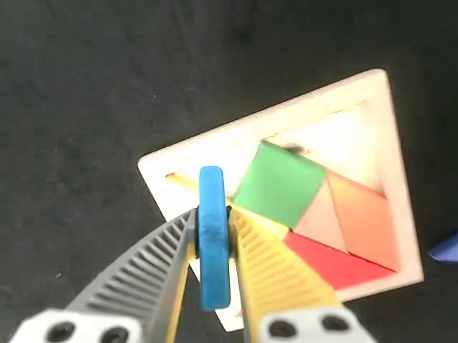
For the green square, the width is 4cm.
The camera sees the green square at a depth of 16cm.
